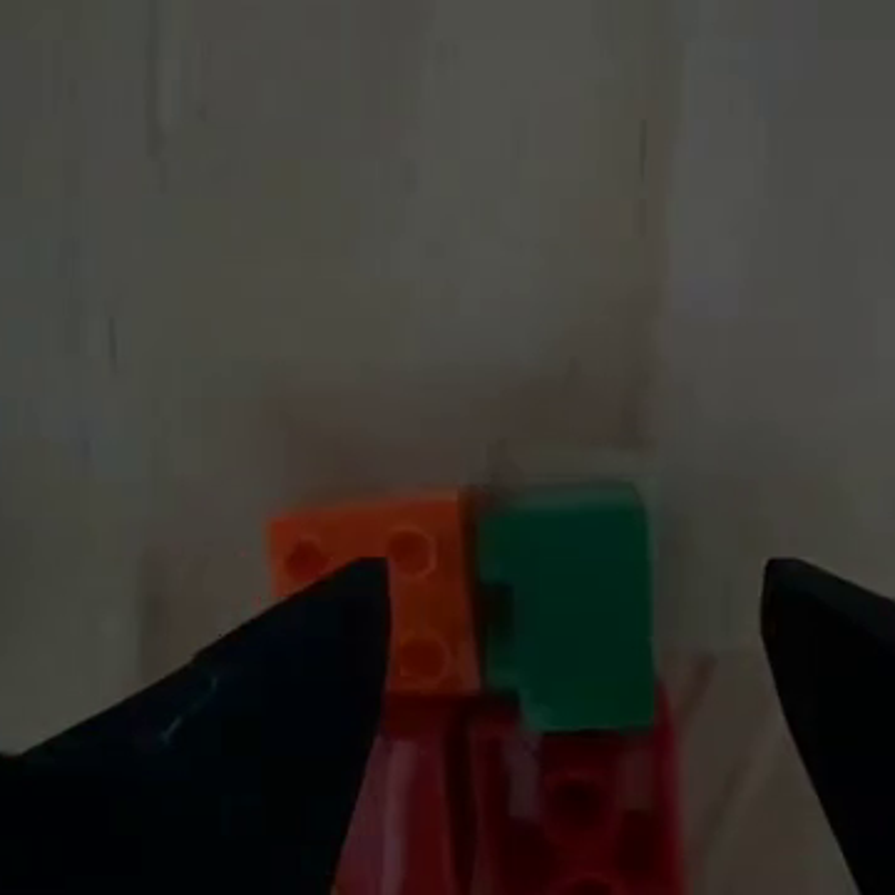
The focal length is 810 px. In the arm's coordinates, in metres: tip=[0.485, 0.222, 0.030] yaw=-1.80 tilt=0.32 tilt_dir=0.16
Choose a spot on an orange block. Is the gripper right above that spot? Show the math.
Orange block: pixel (413, 530)
Where the gripper would land: (586, 589)
Offset right in the picture ≈ -0.026 m
Offset up in the picture ≈ 0.006 m
Picture right, in the arm's axes = (cos(yaw), sin(yaw)) = (cos(-1.80), sin(-1.80)) = (-0.227, -0.974)
Picture up, in the arm's axes = (-sin(yaw), cos(yaw)) = (0.974, -0.227)
Move = offset right × picture right + offset up × picture up = -0.026 × (-0.227, -0.974) + 0.006 × (0.974, -0.227) = (0.012, 0.024) m
New position = tip + move = (0.485, 0.222) + (0.012, 0.024) = (0.497, 0.246) m
Distance to move = √(0.012² + 0.024²) = 0.027 m
Lined up (within 0.02 m)? 0.027 ≥ 0.02, so no
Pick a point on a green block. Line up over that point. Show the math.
Green block: pixel (563, 535)
Where the gripper would land: (586, 589)
Offset right in the picture ≈ -0.004 m
Offset up in the picture ≈ 0.007 m
Picture right, in the arm's axes = (cos(yaw), sin(yaw)) = (cos(-1.80), sin(-1.80)) = (-0.227, -0.974)
Picture up, in the arm's axes = (-sin(yaw), cos(yaw)) = (0.974, -0.227)
Move = offset right × picture right + offset up × picture up = -0.004 × (-0.227, -0.974) + 0.007 × (0.974, -0.227) = (0.008, 0.002) m
New position = tip + move = (0.485, 0.222) + (0.008, 0.002) = (0.493, 0.224) m
Distance to move = √(0.008² + 0.002²) = 0.008 m
Lined up before the move (within 0.02 m)? 0.008 < 0.02, so yes
